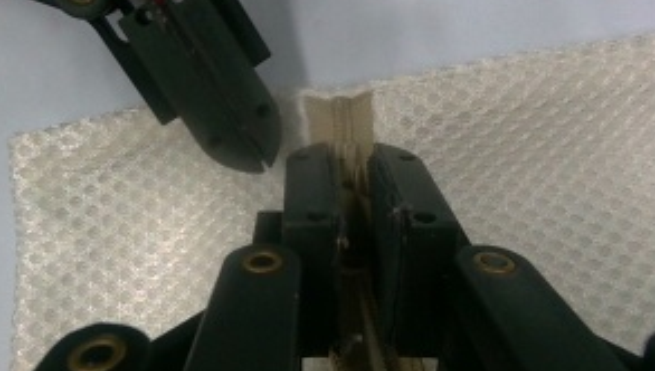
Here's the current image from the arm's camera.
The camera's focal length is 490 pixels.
the spot at [396, 278] further from lens than the spot at [521, 182]
Nope
the spot at [504, 43] further from lens than the spot at [399, 157]
Yep
the spot at [604, 284] further from lens than the spot at [302, 54]
Nope
Need depth of the beige zipper near [336, 117] from the camera. A rough figure will do.
107 millimeters
